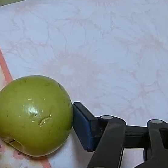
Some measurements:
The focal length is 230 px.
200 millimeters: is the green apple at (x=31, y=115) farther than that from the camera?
No.
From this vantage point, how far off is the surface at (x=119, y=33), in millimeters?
243 millimeters.
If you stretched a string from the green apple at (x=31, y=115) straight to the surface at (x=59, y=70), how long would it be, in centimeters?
8.5 centimeters.
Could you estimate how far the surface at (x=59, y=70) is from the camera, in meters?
0.202 meters.
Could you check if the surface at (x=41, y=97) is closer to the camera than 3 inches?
No.
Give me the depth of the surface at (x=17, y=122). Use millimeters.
122 millimeters.
